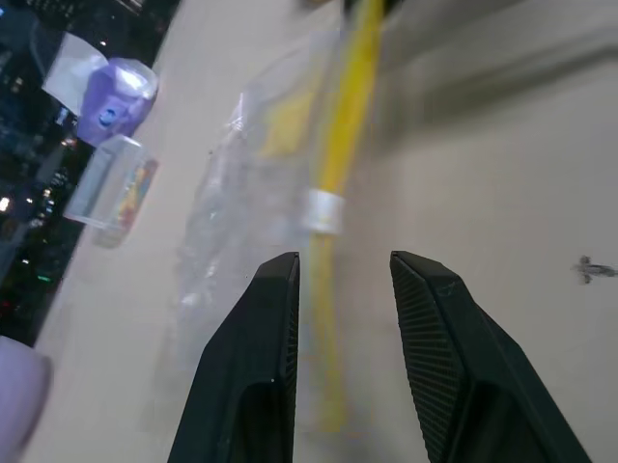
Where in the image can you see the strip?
(331, 146)

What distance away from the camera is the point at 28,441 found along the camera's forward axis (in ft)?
1.085

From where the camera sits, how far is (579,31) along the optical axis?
13.2 centimetres

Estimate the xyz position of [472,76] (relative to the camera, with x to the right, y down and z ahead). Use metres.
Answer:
(0.067, -0.065, 0.156)

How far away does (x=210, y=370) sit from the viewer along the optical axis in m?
0.063

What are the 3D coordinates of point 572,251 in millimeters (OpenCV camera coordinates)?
(74, 5, 106)

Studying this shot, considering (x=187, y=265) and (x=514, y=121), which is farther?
(x=187, y=265)

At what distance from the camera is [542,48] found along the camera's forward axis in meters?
0.139

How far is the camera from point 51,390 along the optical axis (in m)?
0.344

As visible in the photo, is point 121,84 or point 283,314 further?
point 121,84

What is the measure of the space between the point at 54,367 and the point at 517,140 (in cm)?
42.5

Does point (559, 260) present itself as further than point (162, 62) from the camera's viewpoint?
No

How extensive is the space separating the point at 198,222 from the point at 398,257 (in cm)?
18.2

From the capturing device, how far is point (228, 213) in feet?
0.776

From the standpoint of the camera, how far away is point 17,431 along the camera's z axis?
0.341m

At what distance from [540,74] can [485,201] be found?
0.052m

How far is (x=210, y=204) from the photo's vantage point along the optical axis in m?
0.261

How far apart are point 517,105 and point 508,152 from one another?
0.020m
